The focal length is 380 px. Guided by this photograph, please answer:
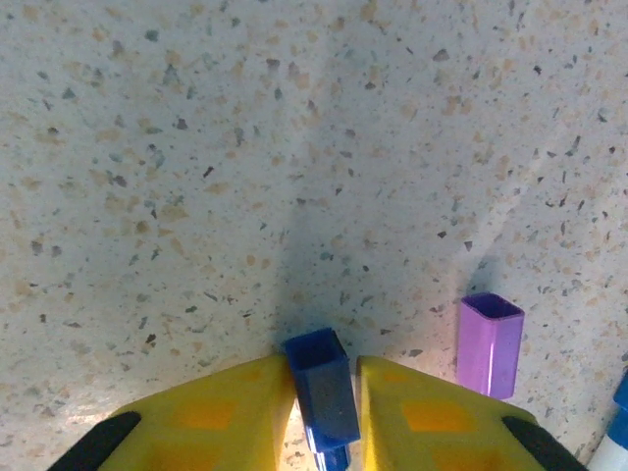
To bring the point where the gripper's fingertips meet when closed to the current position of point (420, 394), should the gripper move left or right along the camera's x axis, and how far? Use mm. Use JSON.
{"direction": "right", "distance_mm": 18}

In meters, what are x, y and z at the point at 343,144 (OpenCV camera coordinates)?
(0.006, -0.019, 0.081)

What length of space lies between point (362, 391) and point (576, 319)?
79 millimetres

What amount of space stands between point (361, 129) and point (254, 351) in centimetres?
5.5

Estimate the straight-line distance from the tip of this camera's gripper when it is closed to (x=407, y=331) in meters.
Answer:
0.03

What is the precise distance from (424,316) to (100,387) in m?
0.08

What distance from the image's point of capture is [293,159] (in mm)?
79

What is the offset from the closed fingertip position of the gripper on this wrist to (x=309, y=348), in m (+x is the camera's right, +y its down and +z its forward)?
(-0.002, -0.009, -0.007)

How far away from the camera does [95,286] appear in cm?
7.6

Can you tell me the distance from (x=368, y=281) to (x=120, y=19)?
72 mm

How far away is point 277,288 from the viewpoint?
0.281 feet

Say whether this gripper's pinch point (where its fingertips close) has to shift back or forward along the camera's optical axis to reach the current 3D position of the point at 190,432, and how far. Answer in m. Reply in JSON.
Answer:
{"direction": "back", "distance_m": 0.035}

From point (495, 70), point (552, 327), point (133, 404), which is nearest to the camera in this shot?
point (133, 404)

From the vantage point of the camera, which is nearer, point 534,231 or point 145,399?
point 145,399

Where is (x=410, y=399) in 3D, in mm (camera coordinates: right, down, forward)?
(18, 30, 69)

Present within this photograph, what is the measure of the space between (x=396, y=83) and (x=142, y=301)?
0.231 feet

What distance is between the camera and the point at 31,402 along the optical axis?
0.08 meters

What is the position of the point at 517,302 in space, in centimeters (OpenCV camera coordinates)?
(5.6, 1.9, 10.5)

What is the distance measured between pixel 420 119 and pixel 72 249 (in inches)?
3.01

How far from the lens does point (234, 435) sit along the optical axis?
58mm

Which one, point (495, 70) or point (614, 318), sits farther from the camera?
point (614, 318)

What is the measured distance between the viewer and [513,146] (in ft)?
0.30

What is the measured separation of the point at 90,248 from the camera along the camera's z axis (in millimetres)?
74

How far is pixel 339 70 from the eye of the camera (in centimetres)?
7.7

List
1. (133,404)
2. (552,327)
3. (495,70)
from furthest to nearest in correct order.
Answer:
(552,327), (495,70), (133,404)

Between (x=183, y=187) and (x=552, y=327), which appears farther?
(x=552, y=327)

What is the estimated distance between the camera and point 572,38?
0.291 ft
